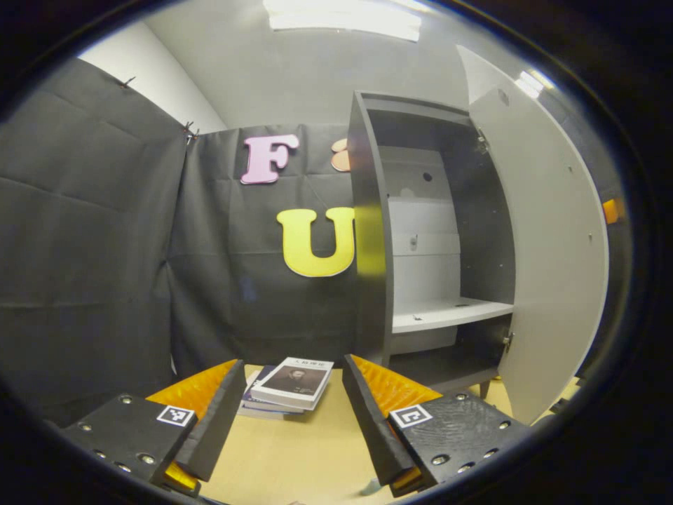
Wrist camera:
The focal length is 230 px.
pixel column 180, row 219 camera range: 89 centimeters
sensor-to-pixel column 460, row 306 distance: 60 centimeters
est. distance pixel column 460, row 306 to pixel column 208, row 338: 105 centimeters
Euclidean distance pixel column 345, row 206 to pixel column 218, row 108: 244 centimeters
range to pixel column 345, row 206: 103 centimeters
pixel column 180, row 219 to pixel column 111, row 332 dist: 70 centimeters
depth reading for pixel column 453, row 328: 74 centimeters
